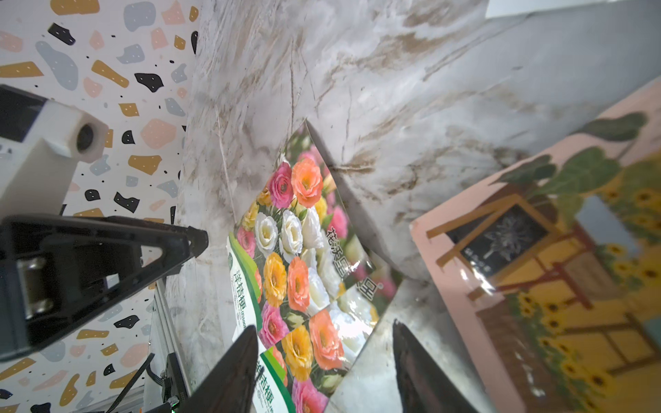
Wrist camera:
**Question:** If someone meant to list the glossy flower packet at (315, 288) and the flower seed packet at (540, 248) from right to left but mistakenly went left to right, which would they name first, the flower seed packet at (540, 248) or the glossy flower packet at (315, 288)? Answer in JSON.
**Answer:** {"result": "the glossy flower packet"}

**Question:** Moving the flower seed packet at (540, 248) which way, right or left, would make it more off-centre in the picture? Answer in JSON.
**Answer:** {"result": "right"}

